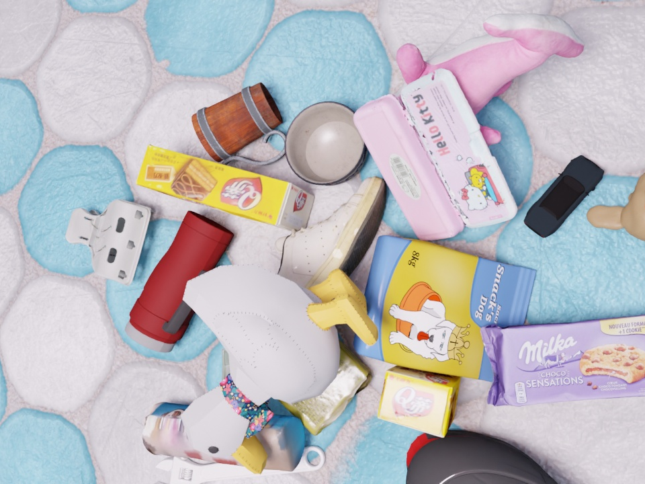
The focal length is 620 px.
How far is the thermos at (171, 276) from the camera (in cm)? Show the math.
Edges: (209, 219), (144, 347)
True size parallel to the image plane ≈ 20.9 cm
Apparent size = √((209 − 144)² + (347 − 219)²) = 144 px
Distance from the camera = focal length × true size / apparent size = 620 × 20.9 / 144 = 90.0 cm
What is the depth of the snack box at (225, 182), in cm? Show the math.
Edges: (141, 165), (310, 212)
True size parallel to the image plane ≈ 25.1 cm
Apparent size = √((310 − 141)² + (212 − 165)²) = 175 px
Distance from the camera = focal length × true size / apparent size = 620 × 25.1 / 175 = 88.9 cm
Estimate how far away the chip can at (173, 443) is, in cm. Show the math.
Edges: (143, 428), (304, 446)
True size parallel to the image plane ≈ 22.4 cm
Apparent size = √((304 − 143)² + (446 − 428)²) = 162 px
Distance from the camera = focal length × true size / apparent size = 620 × 22.4 / 162 = 85.7 cm
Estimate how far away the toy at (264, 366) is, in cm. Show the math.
Edges: (182, 298), (365, 299)
True size parallel to the image plane ≈ 21.1 cm
Apparent size = √((365 − 182)² + (299 − 298)²) = 183 px
Distance from the camera = focal length × true size / apparent size = 620 × 21.1 / 183 = 71.5 cm
